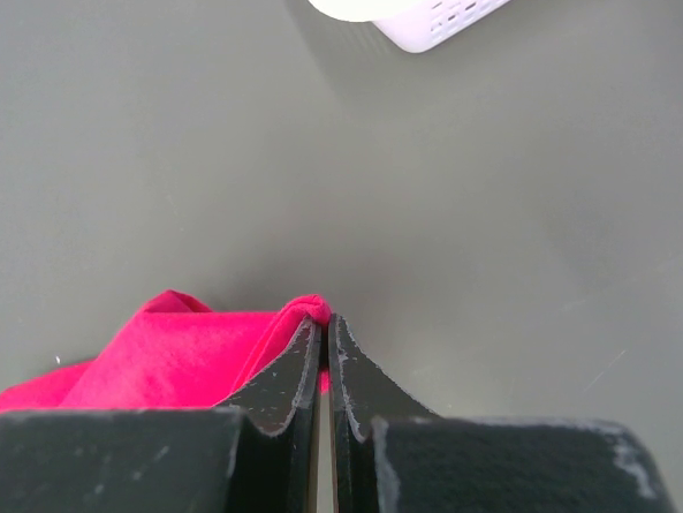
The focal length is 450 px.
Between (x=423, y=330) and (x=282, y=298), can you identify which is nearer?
(x=423, y=330)

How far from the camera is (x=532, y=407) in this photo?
0.800 feet

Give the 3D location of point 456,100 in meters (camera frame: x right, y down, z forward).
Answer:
(0.071, -0.096, 0.280)

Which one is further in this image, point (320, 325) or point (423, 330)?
point (423, 330)

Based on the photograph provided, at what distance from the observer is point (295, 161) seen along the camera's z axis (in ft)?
1.024

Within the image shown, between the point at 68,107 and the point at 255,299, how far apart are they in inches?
10.22

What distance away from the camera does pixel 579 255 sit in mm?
246

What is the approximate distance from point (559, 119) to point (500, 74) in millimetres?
45

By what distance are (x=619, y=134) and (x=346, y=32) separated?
0.607 ft

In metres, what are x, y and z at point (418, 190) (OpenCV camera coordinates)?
(0.048, -0.041, 0.280)

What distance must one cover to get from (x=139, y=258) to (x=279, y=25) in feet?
0.671

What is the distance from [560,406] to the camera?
24.0 cm

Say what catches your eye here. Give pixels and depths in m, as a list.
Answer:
- shirt (189, 349): 0.214 m

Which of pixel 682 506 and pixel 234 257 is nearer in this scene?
pixel 682 506

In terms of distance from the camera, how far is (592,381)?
236mm

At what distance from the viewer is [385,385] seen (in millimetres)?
88

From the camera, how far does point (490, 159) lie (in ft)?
0.881

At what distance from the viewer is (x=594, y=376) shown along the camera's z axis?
0.774 feet
